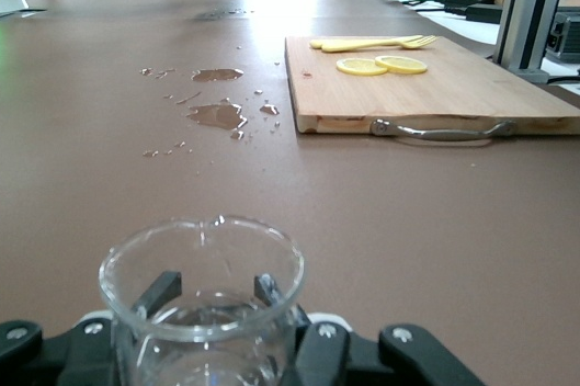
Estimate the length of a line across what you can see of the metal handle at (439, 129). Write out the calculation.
Physical span ≈ 11.7 cm
Edges: (371, 129), (513, 131)
Apparent span = √((513 − 371)² + (131 − 129)²) = 142 px
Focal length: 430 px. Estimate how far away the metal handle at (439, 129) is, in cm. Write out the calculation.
Depth = focal length × physical span / apparent span = 430 × 11.7 / 142 = 35.4 cm
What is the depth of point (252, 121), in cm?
39.1
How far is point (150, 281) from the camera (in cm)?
13.1
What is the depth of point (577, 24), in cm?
55.3
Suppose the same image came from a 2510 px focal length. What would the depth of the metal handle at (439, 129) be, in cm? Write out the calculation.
Depth = focal length × physical span / apparent span = 2510 × 11.7 / 142 = 206.8 cm
